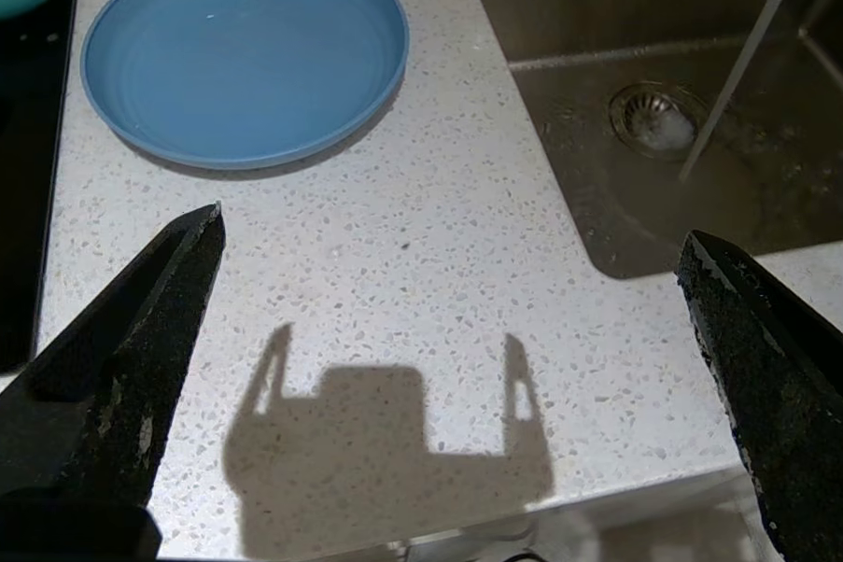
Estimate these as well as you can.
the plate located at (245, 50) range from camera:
40.4 cm
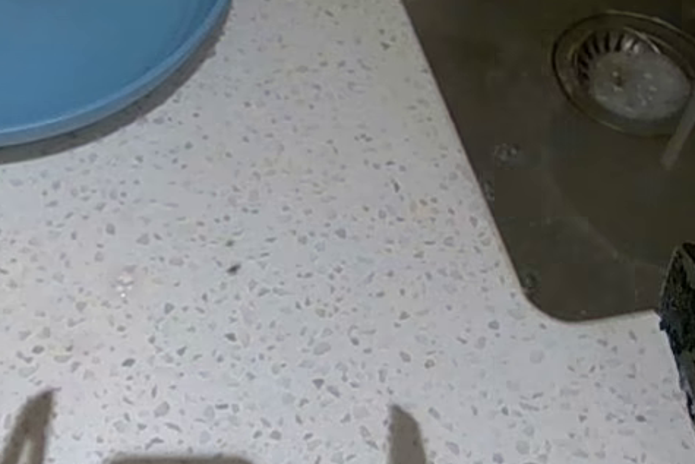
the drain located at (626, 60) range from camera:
70.9 cm
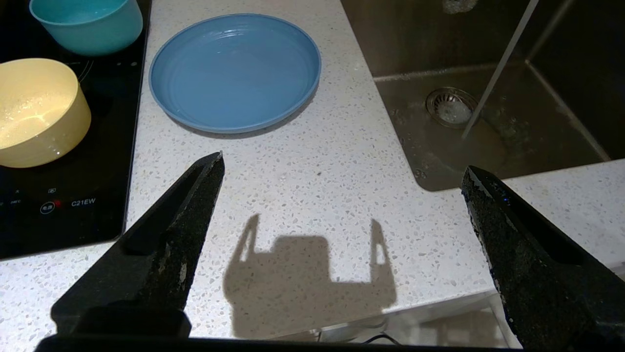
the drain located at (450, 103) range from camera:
70.9 cm
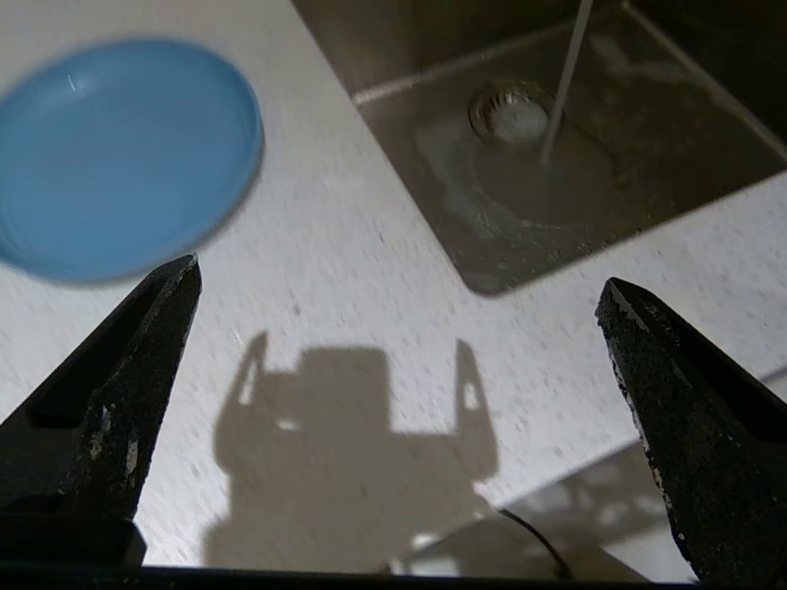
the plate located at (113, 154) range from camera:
37.2 cm
